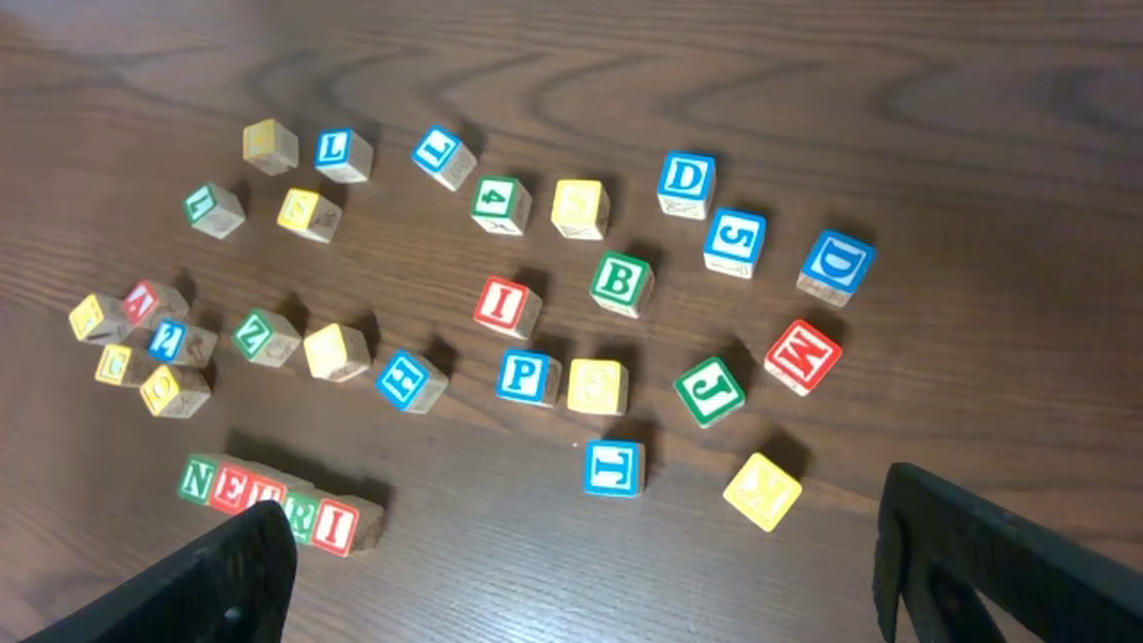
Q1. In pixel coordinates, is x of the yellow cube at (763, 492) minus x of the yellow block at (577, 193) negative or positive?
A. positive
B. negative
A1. A

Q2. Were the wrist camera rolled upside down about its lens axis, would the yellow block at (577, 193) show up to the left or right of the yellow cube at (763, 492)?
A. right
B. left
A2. A

